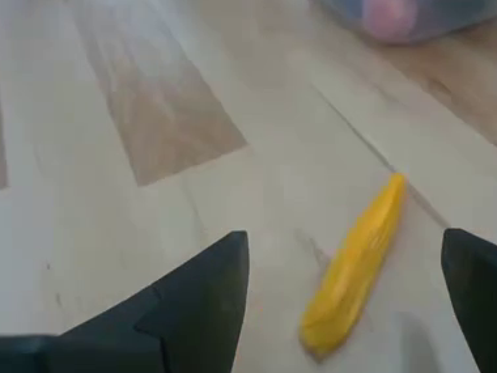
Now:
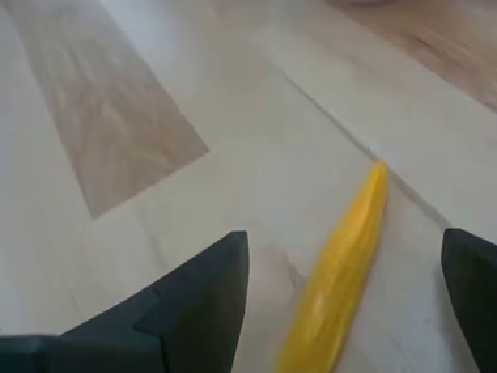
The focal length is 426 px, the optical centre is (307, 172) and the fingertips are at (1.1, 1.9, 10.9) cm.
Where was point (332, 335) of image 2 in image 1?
[352, 304]
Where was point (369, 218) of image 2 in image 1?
[389, 215]
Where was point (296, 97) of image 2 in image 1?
[328, 112]
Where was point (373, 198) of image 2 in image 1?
[393, 200]
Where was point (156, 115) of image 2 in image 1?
[201, 109]
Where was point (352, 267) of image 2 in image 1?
[371, 254]
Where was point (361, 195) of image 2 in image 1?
[383, 196]
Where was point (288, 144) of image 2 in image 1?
[318, 149]
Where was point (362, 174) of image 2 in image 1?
[383, 181]
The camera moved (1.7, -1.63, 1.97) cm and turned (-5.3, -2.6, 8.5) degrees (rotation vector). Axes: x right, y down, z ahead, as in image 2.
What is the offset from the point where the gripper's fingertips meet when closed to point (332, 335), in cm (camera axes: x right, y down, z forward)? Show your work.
Match in image 1: (352, 304)
Lens distortion: small
Without the rotation = (352, 304) rotated by (5.3, 2.6, -8.5) degrees = (386, 253)
Shift in y = 253 - 335 = -82 px
Pixels from centre = 253 - 172 = 81 px
Depth = (focal length * move down - pixels from centre * move ahead) / shift = (426 * (-1.63) - 81 * 1.97) / (-82) = (-694.38 - 159.57) / (-82) = -853.95 / (-82) = 10.4 cm
Right of the camera = (x - centre x) * depth / focal length = (332 - 307) * 10.4 / 426 = 0.6 cm
Down from the camera = (y - centre y) * depth / focal length = (335 - 172) * 10.4 / 426 = 4.0 cm
Offset = (right, down, depth) - fingertips = (0.6, 4.0, 10.4) - (1.1, 1.9, 10.9) = (-0.5, 2.1, -0.5) cm
Between the fingers? no
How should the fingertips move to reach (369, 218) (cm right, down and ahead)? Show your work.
Match in image 1: (389, 215)
Lens distortion: small
Without the rotation = (389, 215) rotated by (5.3, 2.6, -8.5) degrees = (411, 162)
Shift in y = 162 - 218 = -56 px
Pixels from centre = 162 - 172 = -10 px
Depth = (focal length * move down - pixels from centre * move ahead) / shift = (426 * (-1.63) - (-10) * 1.97) / (-56) = (-694.38 - (-19.7)) / (-56) = -674.68 / (-56) = 12.0 cm
Right of the camera = (x - centre x) * depth / focal length = (369 - 307) * 12.0 / 426 = 1.7 cm
Down from the camera = (y - centre y) * depth / focal length = (218 - 172) * 12.0 / 426 = 1.3 cm
Offset = (right, down, depth) - fingertips = (1.7, 1.3, 12.0) - (1.1, 1.9, 10.9) = (0.6, -0.6, 1.1) cm
Between the fingers? maybe
